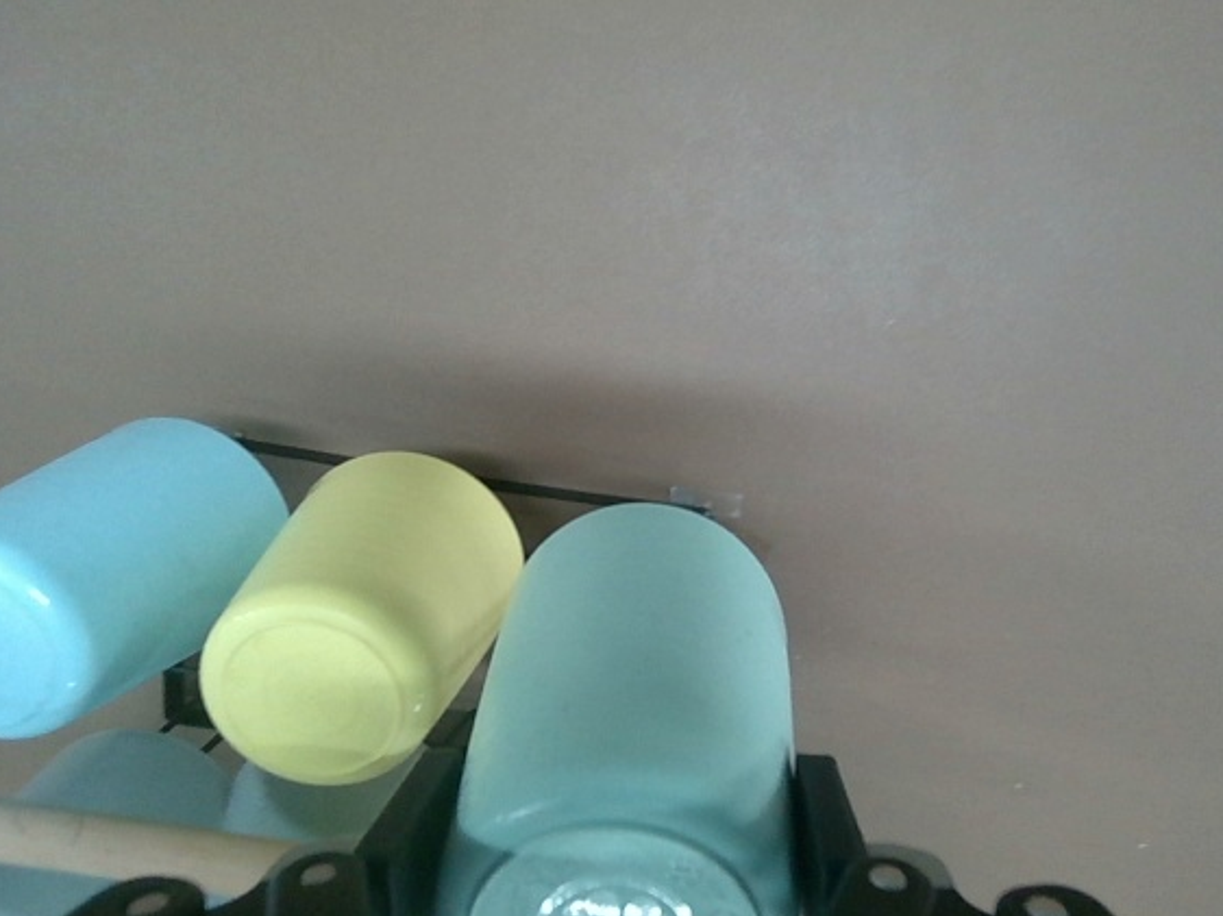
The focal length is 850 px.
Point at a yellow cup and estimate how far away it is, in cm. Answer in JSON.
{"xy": [357, 640], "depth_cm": 20.1}
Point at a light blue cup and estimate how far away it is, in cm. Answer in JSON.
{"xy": [109, 562], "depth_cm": 21.6}
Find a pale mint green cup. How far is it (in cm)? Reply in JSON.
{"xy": [619, 706], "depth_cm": 13.5}
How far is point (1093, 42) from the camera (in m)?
0.315
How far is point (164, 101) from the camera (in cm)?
32.3
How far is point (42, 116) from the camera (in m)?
0.325
